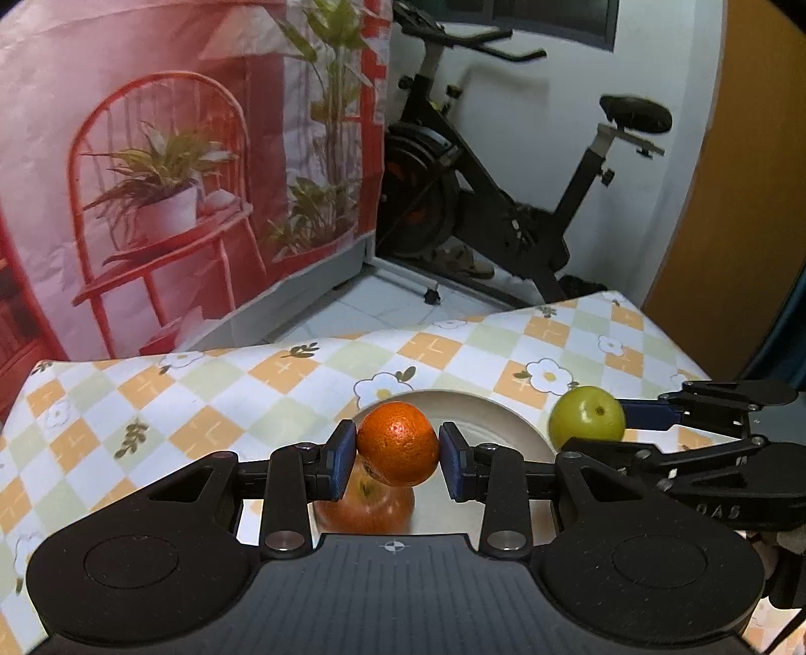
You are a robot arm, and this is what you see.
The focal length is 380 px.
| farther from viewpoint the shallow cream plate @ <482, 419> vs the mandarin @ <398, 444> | the shallow cream plate |
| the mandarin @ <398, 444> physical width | 3 centimetres |
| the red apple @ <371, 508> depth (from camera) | 22 centimetres |
